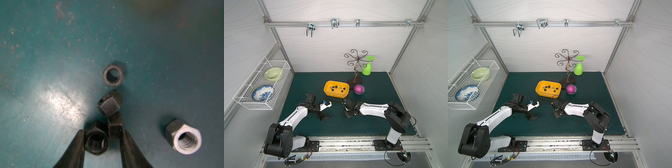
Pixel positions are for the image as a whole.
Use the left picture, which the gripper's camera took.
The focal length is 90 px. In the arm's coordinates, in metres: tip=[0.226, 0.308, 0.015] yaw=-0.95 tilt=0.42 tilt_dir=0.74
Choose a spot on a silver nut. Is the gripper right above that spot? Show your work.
Silver nut: at (183, 139)
Where the gripper would land: (100, 136)
Error right in the image ≈ 0.081 m
Error up in the image ≈ 0.000 m
Image right, in the arm's axes = (cos(yaw), sin(yaw)) = (cos(-0.95), sin(-0.95)) = (0.582, -0.813)
Image up, in the arm's axes = (-sin(yaw), cos(yaw)) = (0.813, 0.582)
Move = error right · image right + error up · image up = 0.081 · (0.582, -0.813) + 0.000 · (0.813, 0.582) = (0.047, -0.066) m
Goal = tip + move = (0.226, 0.308) + (0.047, -0.066) = (0.273, 0.242) m
Distance to move = √(0.047² + (-0.066)²) = 0.081 m
Lined up (within 0.02 m)? 0.081 ≥ 0.02, so no
